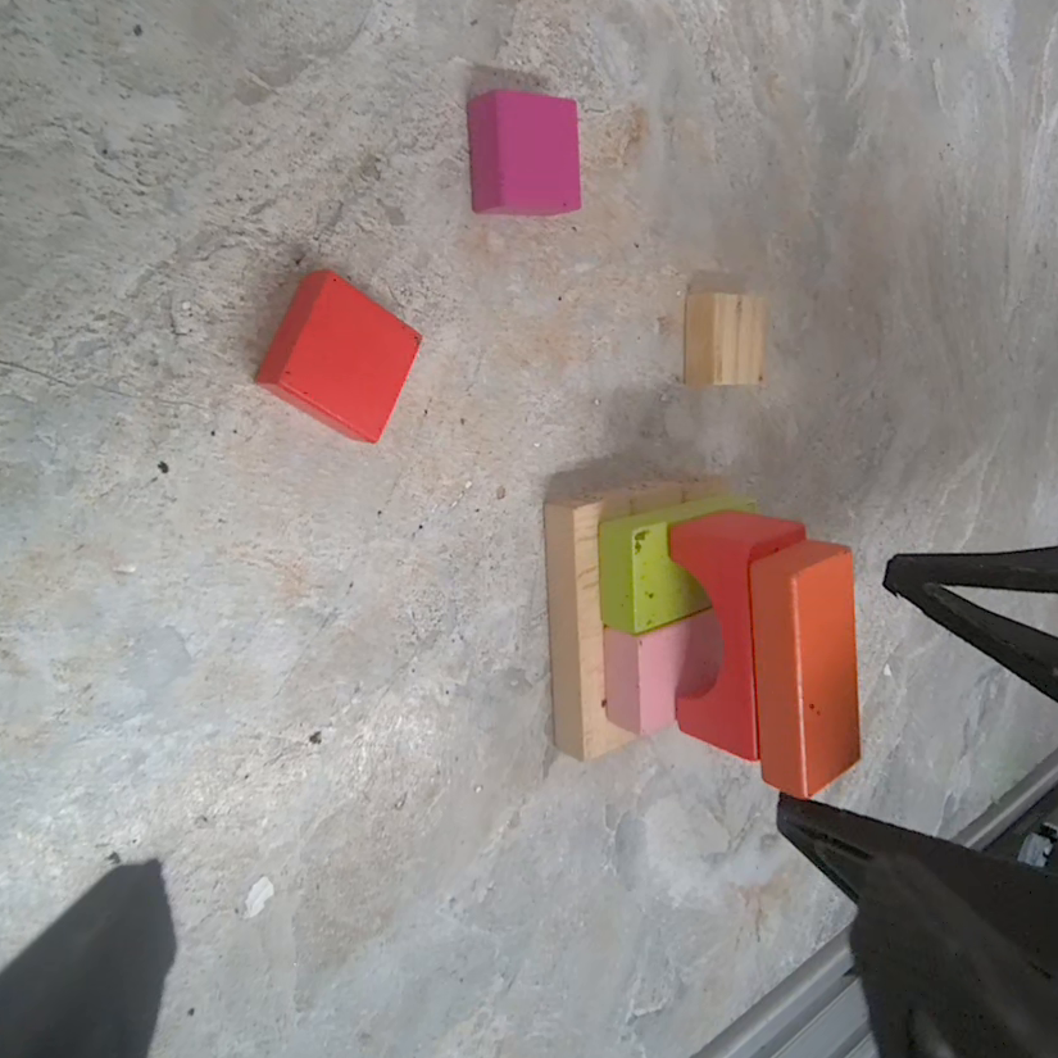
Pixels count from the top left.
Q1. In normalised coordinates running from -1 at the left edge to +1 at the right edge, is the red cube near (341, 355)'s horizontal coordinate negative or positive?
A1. Negative.

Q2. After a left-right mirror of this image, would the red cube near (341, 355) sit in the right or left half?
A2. Right.

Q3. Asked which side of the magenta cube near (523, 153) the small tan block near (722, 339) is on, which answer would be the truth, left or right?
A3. Right.

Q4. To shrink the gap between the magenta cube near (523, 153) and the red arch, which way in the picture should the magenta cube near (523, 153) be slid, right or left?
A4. Right.

